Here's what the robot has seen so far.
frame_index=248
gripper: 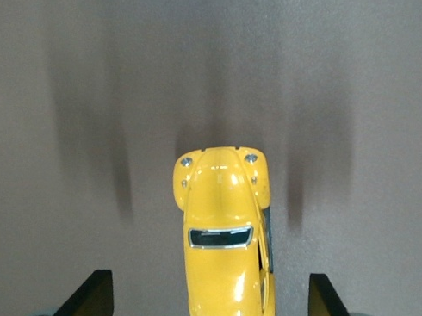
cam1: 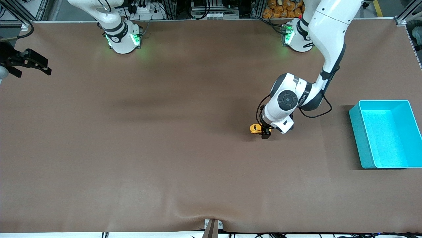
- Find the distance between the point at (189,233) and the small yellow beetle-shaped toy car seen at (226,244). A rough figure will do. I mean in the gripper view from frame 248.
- 2 cm
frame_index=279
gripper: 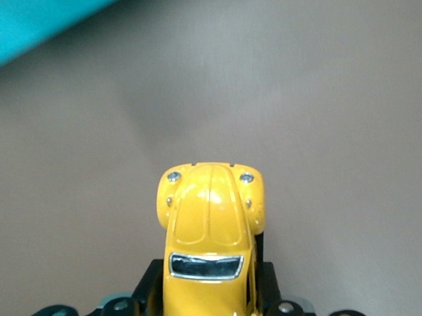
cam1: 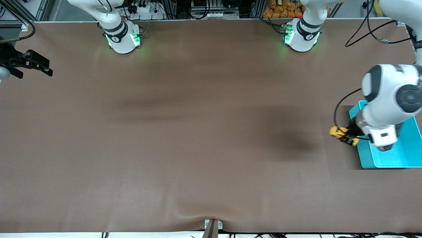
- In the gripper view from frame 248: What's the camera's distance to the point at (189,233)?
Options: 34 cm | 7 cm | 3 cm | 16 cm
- 16 cm
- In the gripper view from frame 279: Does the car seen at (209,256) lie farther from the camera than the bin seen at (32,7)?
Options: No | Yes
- No
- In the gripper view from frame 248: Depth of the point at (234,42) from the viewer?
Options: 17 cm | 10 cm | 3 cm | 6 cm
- 17 cm
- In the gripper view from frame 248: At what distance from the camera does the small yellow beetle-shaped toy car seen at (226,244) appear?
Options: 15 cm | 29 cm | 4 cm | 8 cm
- 15 cm
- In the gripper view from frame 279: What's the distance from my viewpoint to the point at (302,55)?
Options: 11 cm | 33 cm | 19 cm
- 33 cm
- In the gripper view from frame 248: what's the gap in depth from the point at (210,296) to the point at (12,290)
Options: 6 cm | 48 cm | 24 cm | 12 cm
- 6 cm
